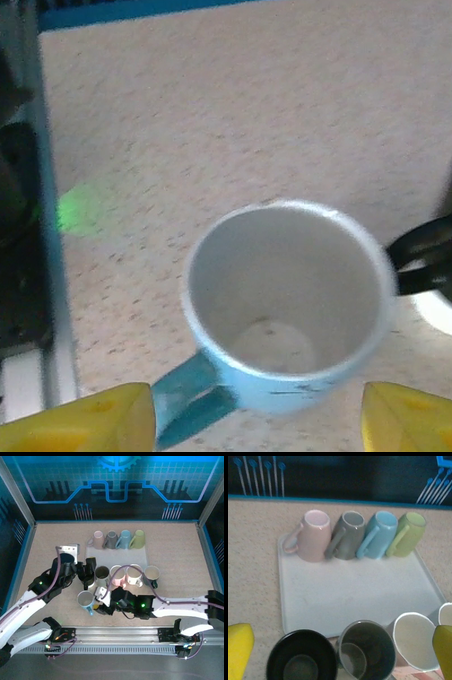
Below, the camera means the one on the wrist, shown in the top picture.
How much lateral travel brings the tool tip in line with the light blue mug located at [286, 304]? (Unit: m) Estimate: 0.018 m to the right.
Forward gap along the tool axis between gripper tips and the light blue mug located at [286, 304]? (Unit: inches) Estimated 5.6 in.
